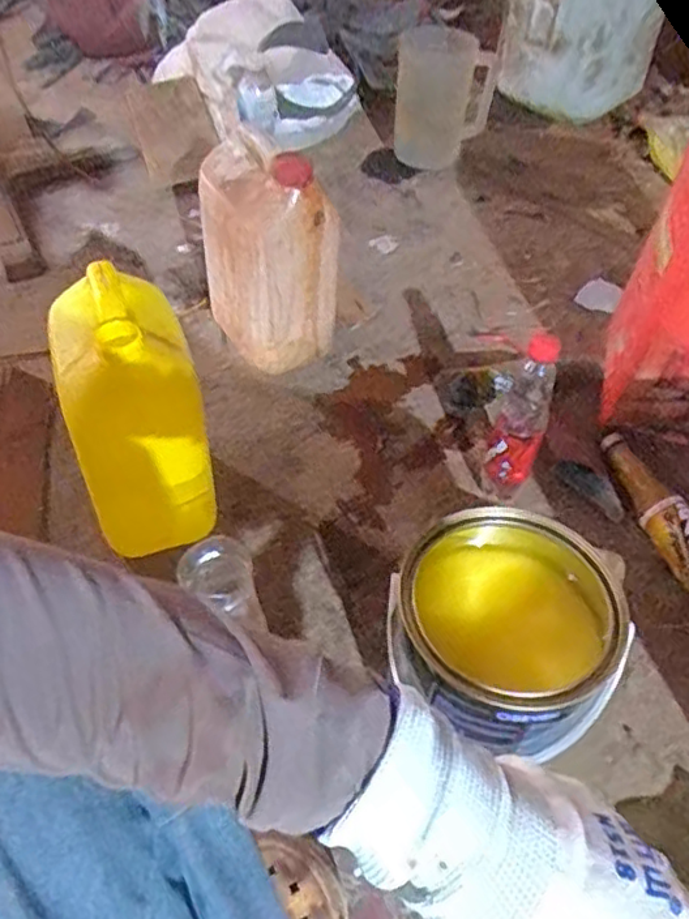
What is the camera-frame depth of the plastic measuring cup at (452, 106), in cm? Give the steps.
Edges: (436, 24), (436, 171)
Physical span across the line of sight ≈ 27.2 cm
Apparent span = 171 − 24 = 147 px
Focal length ≈ 730 px
Distance = focal length × physical span / apparent span = 730 × 27.2 / 147 = 135.1 cm
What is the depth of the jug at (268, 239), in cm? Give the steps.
Edges: (248, 136), (273, 374)
Physical span across the line of sight ≈ 31.5 cm
Apparent span = √((273 − 248)² + (374 − 136)²) = 239 px
Distance = focal length × physical span / apparent span = 730 × 31.5 / 239 = 96.2 cm
